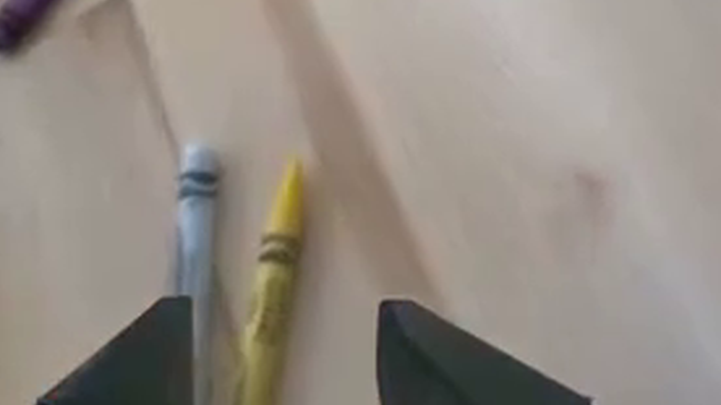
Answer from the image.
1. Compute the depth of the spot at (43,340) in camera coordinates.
The spot at (43,340) appears at a camera distance of 20.0 centimeters.
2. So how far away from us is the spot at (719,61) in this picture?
The estimated depth of the spot at (719,61) from the camera is 17.3 centimeters.
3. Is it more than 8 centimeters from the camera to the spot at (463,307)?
Yes.
